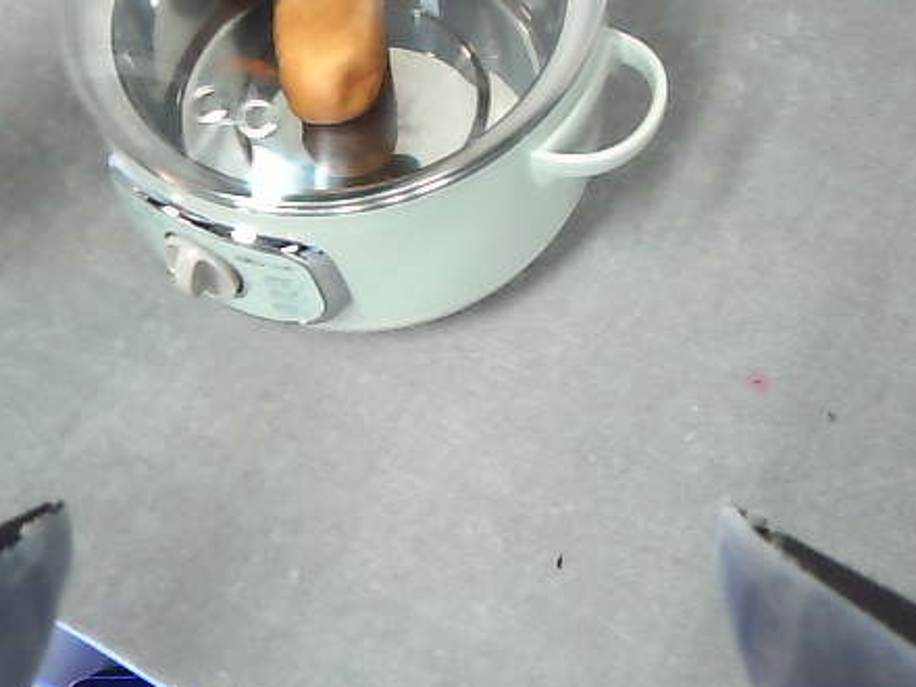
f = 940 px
Tell me the sideways distance I'd have to cover to line up with the orange-brown potato at (329, 42). (Unit: meters)
Maybe 0.037 metres left.

What's the depth to the orange-brown potato at (329, 42)? (Unit: meters)
I'd estimate 0.422 metres.

